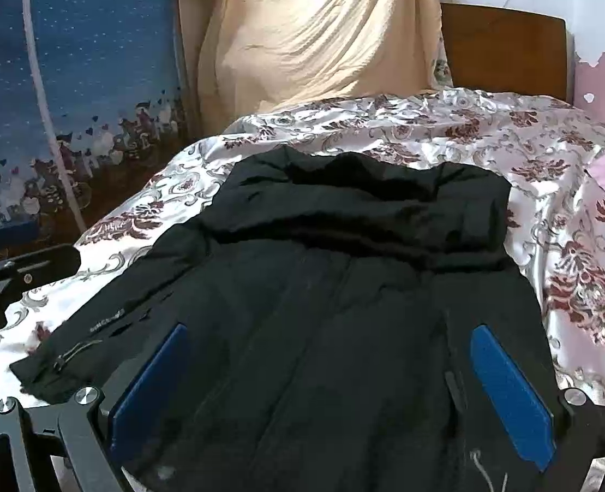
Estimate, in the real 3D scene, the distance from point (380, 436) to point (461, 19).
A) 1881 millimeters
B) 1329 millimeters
A) 1881 millimeters

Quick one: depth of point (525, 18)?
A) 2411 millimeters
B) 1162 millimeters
B) 1162 millimeters

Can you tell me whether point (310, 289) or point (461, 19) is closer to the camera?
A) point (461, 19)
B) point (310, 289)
B) point (310, 289)

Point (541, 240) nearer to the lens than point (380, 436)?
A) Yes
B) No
B) No

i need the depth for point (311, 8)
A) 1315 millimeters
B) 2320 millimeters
A) 1315 millimeters

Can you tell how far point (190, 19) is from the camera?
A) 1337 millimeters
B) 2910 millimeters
A) 1337 millimeters

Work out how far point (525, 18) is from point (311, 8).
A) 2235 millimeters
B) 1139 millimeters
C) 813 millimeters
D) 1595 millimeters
B) 1139 millimeters

